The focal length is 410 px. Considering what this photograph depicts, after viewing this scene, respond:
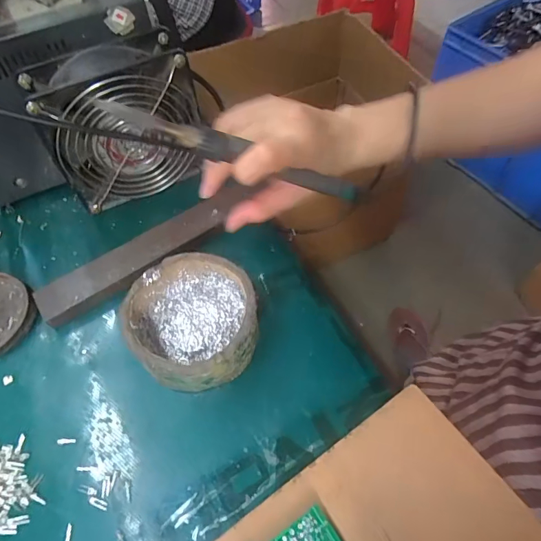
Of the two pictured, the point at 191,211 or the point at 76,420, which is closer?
the point at 76,420

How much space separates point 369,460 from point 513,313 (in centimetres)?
103.0

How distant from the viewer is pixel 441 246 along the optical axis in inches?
44.88

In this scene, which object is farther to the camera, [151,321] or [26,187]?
[26,187]

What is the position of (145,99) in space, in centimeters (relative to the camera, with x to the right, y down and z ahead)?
(-9.4, -12.9, 30.8)

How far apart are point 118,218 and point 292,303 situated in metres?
0.179

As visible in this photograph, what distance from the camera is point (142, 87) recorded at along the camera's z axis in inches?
11.83

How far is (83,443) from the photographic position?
269mm

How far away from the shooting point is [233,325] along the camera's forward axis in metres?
0.300

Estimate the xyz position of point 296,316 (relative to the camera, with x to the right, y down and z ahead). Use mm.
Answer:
(20, 35, 314)

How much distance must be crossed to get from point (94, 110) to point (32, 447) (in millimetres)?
236

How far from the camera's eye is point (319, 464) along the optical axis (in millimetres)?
258

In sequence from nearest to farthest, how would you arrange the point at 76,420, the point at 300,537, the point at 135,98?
the point at 300,537, the point at 76,420, the point at 135,98

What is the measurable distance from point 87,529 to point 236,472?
0.302ft

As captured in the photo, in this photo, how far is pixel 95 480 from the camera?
256mm

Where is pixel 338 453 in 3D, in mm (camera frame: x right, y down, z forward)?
(44, 117, 260)

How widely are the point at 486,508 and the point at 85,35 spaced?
16.12 inches

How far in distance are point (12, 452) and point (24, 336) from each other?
0.268 ft

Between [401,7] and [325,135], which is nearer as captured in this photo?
[325,135]

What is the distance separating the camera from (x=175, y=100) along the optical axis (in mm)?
319

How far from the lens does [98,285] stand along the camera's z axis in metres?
0.315

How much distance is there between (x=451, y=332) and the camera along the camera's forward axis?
1.068 metres

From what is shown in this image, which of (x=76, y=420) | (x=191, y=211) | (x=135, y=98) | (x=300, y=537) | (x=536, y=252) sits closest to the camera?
(x=300, y=537)
